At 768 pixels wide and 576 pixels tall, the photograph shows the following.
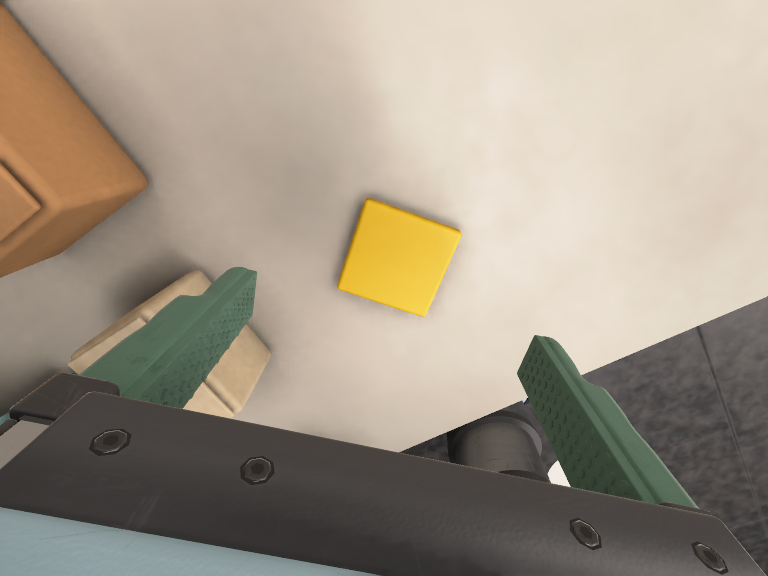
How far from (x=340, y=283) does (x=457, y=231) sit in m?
0.09

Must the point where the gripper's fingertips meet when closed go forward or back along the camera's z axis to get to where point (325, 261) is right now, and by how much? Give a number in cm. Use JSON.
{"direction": "forward", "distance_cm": 12.5}

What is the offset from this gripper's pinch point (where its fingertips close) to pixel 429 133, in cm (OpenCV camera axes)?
(2.5, -11.2, 8.7)

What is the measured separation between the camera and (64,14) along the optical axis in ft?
0.72

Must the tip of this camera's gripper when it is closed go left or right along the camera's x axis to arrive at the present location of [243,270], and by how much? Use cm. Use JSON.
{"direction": "left", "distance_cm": 5.6}

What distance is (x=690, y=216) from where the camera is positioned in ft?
0.83

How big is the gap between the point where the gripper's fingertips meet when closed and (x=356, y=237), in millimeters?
119

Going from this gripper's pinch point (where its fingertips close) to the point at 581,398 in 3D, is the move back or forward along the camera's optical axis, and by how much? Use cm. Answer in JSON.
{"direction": "back", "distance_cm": 3.5}

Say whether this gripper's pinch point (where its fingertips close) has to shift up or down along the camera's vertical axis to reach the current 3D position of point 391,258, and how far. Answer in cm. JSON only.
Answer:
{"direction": "up", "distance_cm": 3.5}

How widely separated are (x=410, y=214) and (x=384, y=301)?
0.07 meters

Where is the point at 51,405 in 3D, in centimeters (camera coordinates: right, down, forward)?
(-5.9, 2.1, 6.7)

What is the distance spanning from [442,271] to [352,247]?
65mm

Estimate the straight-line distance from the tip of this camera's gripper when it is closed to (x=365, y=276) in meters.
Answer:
0.12

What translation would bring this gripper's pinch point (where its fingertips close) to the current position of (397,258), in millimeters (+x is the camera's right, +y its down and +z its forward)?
(6, -35, 111)

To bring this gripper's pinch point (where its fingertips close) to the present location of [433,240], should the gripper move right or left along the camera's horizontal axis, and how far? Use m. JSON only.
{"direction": "right", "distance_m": 0.030}

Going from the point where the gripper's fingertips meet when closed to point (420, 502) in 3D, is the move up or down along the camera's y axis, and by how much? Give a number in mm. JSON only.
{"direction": "down", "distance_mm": 17}

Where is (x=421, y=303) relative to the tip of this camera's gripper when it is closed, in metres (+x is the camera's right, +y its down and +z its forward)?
(0.024, -0.003, 0.125)

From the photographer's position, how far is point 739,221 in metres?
0.26

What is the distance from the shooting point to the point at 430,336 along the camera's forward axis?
0.30m

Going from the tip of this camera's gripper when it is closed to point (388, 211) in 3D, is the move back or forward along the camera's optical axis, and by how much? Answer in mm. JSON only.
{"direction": "forward", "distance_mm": 98}
